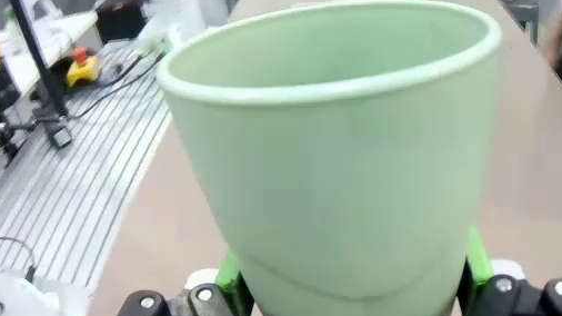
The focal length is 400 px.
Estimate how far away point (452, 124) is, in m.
0.068
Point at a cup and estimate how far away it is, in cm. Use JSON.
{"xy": [332, 121], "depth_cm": 6.1}
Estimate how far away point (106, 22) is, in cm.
202.2
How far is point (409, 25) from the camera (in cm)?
11.8
